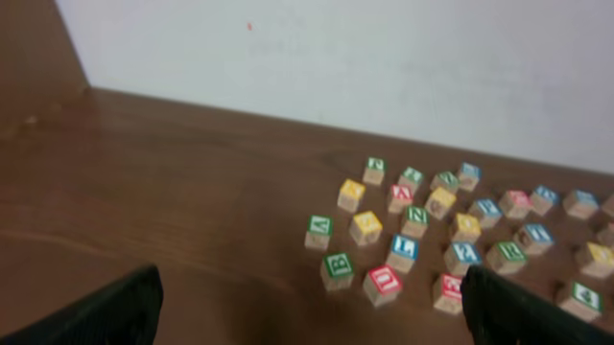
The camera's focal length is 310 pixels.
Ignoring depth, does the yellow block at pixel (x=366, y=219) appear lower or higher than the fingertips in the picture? higher
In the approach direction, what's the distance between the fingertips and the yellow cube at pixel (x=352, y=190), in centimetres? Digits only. 32.5
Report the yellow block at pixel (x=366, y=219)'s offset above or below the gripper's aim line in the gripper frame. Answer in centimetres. down by 16.6
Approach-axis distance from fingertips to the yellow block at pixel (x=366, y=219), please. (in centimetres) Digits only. 27.3
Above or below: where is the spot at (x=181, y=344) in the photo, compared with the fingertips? below
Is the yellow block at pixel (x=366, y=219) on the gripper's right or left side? right
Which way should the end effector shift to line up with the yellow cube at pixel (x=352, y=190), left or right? right
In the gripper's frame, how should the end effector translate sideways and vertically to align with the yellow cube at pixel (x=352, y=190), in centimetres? right by 6.2, down by 15.0
